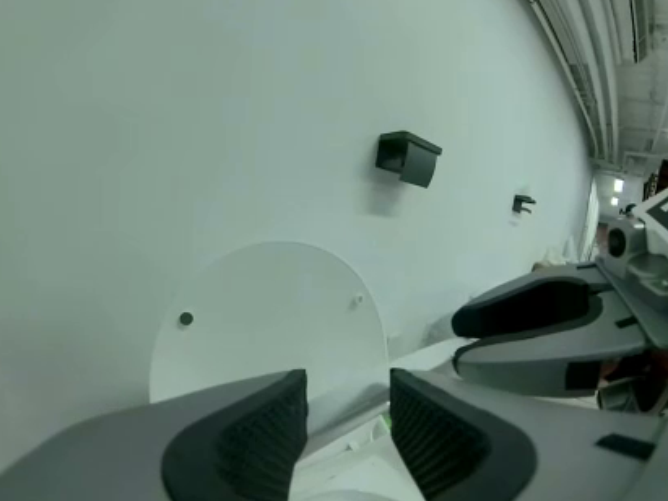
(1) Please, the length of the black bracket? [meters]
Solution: 0.183
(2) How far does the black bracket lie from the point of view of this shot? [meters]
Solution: 0.627
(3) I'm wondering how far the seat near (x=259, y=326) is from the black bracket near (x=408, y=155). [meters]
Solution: 0.556
